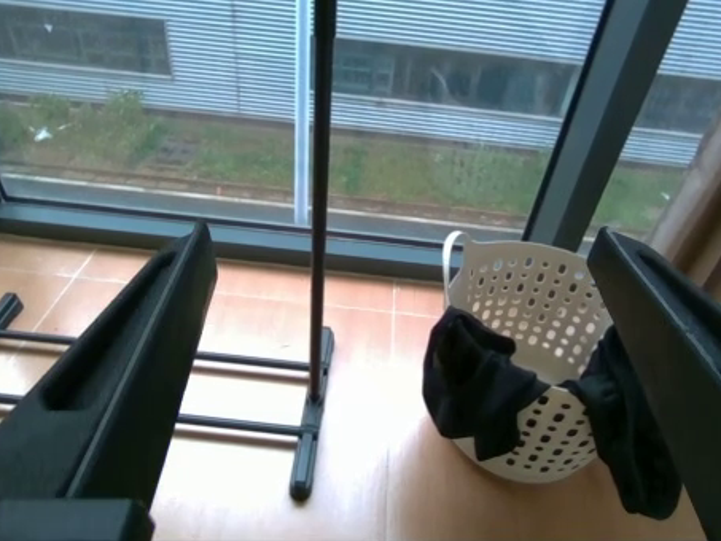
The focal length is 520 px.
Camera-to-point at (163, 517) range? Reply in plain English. It's 861 millimeters away.
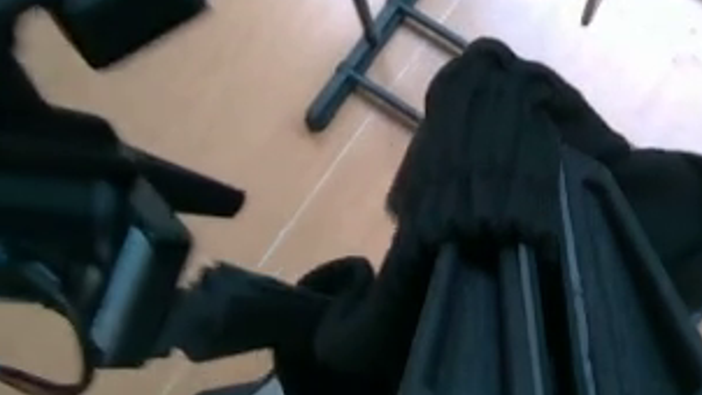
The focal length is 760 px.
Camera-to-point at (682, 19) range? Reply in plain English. It's 1313 millimeters away.
